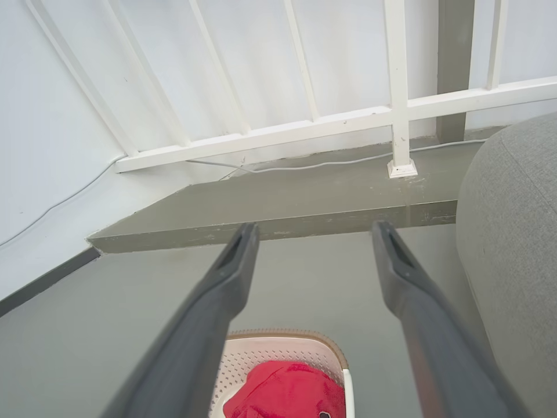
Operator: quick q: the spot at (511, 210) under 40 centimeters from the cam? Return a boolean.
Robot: true
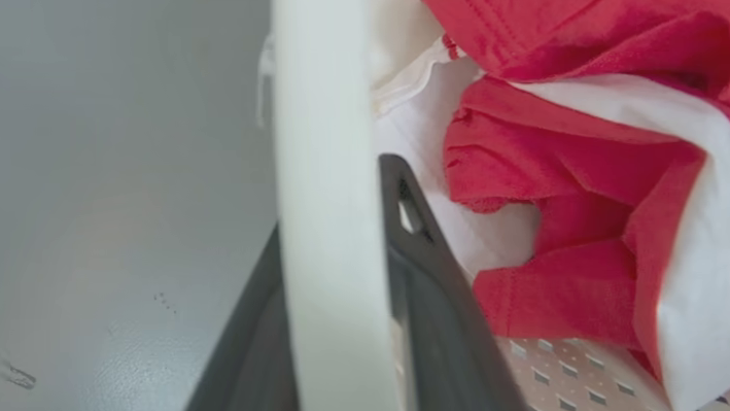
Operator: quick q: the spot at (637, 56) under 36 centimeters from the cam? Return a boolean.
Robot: true
